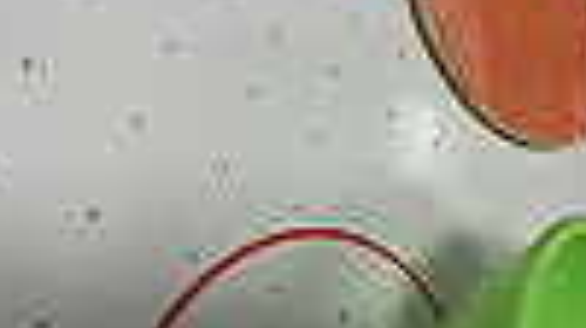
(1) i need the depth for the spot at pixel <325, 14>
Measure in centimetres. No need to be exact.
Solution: 18 centimetres
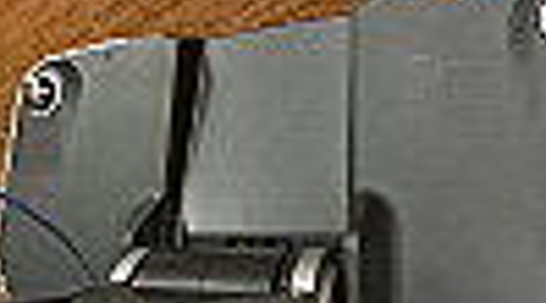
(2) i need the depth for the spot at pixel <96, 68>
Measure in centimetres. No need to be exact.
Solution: 56 centimetres
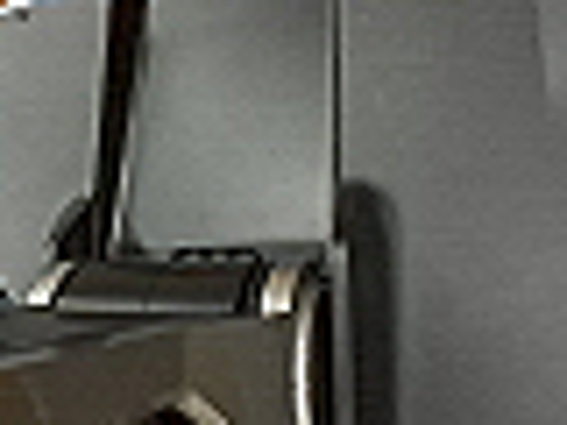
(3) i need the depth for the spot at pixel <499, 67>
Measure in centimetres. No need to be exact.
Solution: 41 centimetres
